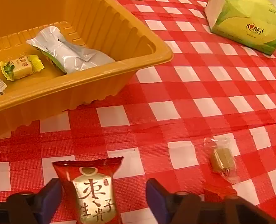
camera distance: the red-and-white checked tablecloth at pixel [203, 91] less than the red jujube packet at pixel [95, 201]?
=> No.
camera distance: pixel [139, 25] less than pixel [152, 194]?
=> No.
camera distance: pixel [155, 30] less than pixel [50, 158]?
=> No.
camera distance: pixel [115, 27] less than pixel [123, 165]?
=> No.
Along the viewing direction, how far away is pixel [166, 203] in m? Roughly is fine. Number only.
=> 0.10
